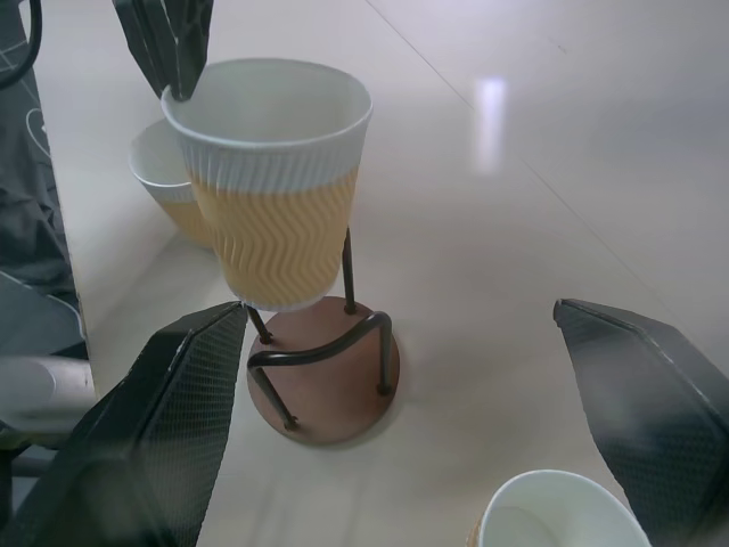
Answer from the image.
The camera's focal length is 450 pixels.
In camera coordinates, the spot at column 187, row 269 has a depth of thirty-six centimetres.
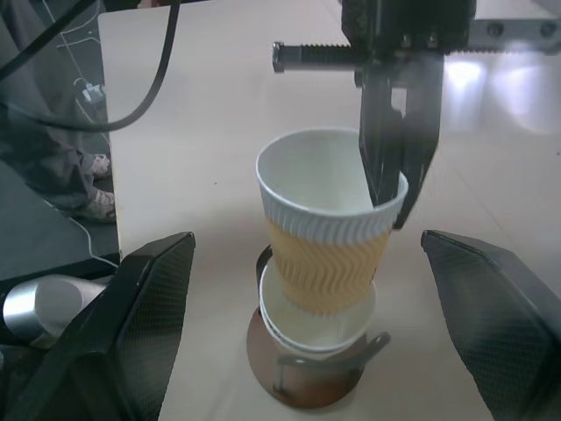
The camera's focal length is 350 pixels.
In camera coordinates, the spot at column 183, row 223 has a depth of thirty-seven centimetres.
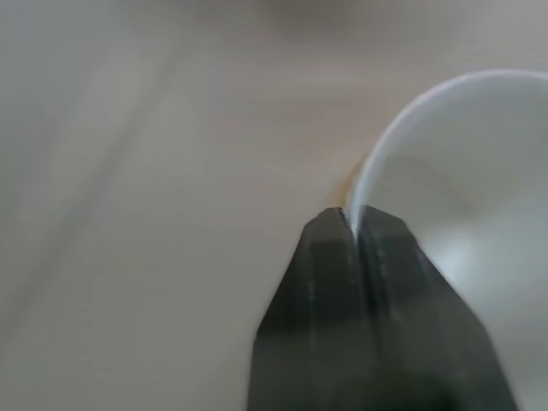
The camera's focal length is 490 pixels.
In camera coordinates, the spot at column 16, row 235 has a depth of sixteen centimetres.
